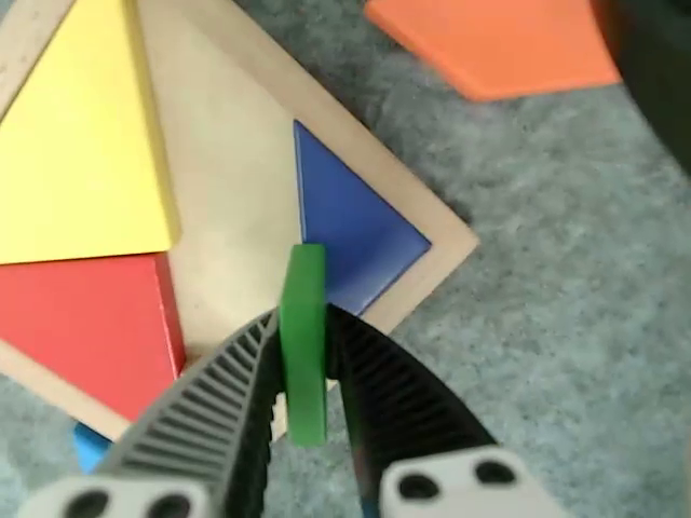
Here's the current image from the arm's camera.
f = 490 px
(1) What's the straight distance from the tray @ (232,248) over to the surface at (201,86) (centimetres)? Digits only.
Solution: 3.9
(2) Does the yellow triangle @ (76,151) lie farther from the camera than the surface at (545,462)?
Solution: No.
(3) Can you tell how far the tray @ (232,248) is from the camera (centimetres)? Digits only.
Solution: 12.5
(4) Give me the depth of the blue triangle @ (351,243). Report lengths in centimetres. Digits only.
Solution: 12.2
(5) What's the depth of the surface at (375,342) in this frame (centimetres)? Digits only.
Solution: 10.8
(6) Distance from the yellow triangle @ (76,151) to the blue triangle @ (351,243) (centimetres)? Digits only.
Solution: 6.6
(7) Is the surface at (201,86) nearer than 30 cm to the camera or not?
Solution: Yes.
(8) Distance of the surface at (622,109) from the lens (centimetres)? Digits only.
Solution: 10.9
